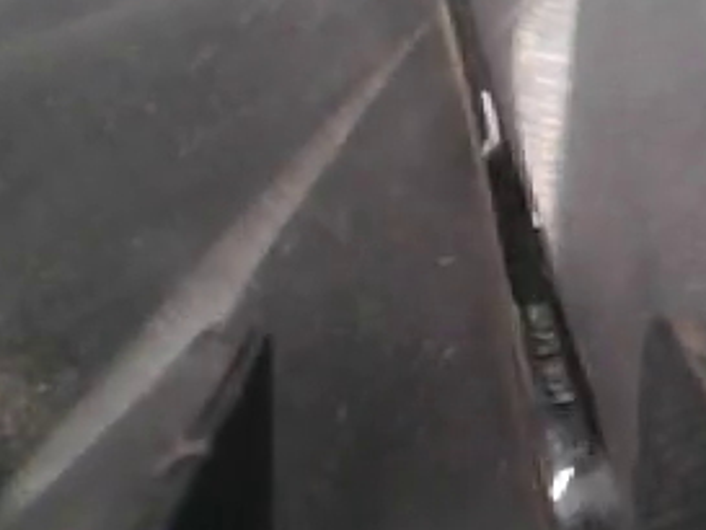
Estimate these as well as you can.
Operator: Guess how far the spot at (37, 466) is from the lens. Give it in millimeters.
Robot: 152
Operator: Distance of the spot at (159, 396) from the lens? Give it in millimeters.
Robot: 103
Operator: what is distance of the spot at (203, 471) to the camera
Give it in millimeters.
Robot: 93
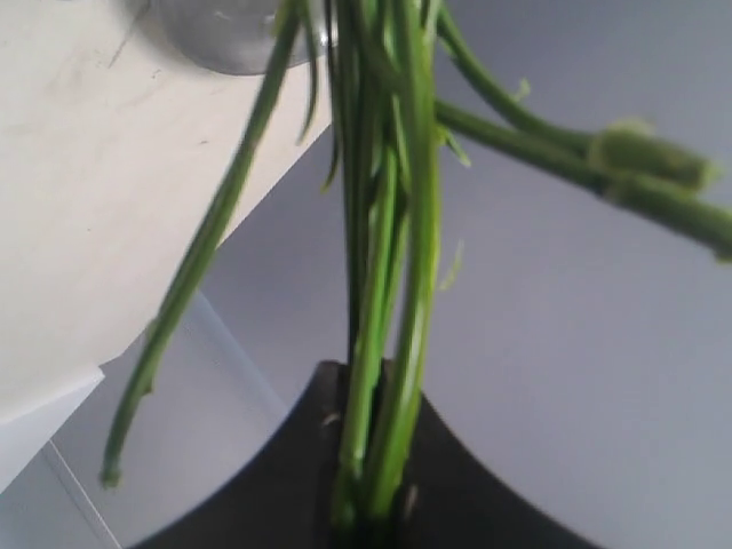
Operator: Guess how far the spot at (677, 462) is from the lens. Give it in millimeters.
Robot: 763
Operator: Distance of the spot at (207, 78) from the lens? Give it in millimeters.
Robot: 369
Operator: what is distance of the spot at (547, 467) to the camera
Give it in millimeters.
Robot: 827
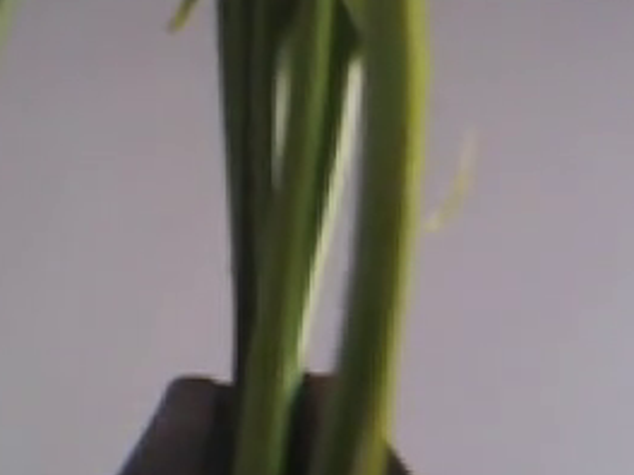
Operator: Guess how far the spot at (27, 185) is from the lens. Give it in millimeters.
Robot: 783
Operator: Distance of the spot at (70, 411) from the lens? Give it in millimeters.
Robot: 816
Operator: what is distance of the spot at (589, 457) to the camera
Give it in millimeters.
Robot: 785
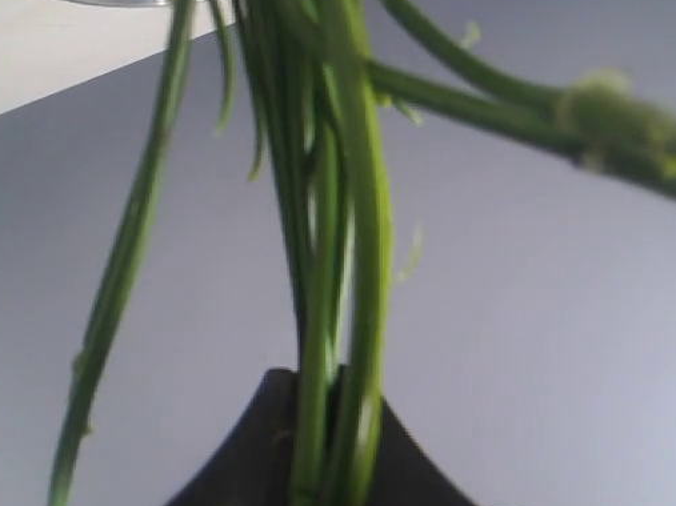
Operator: Guess how far the spot at (238, 292) is from the lens. Give it in millimeters.
Robot: 812
Operator: Distance of the spot at (616, 262) from the lens? Give it in millimeters.
Robot: 760
Operator: what is distance of the spot at (55, 159) to the camera
Give it in millimeters.
Robot: 801
